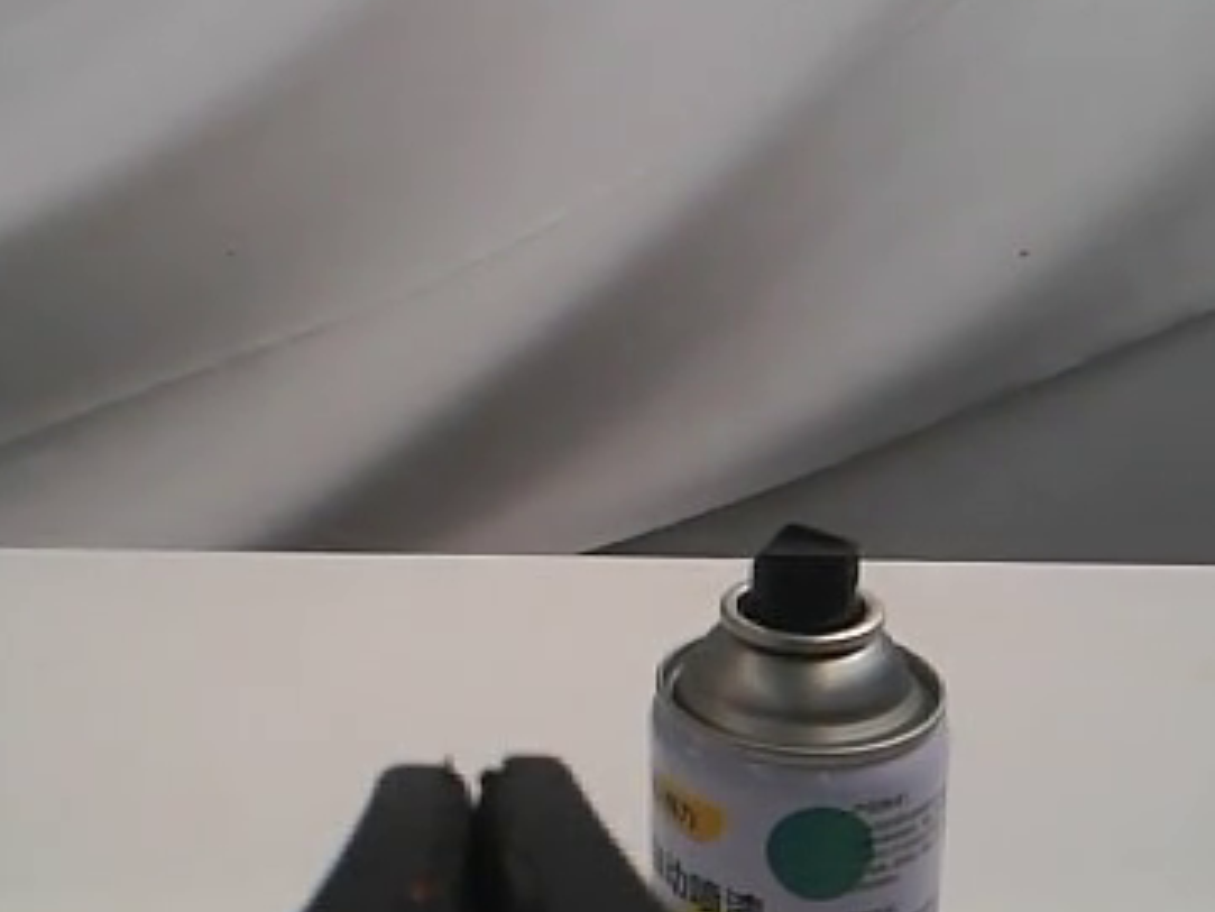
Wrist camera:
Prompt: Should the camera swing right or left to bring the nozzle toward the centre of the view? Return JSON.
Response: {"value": "right"}

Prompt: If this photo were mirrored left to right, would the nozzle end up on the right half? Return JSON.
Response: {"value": "no"}

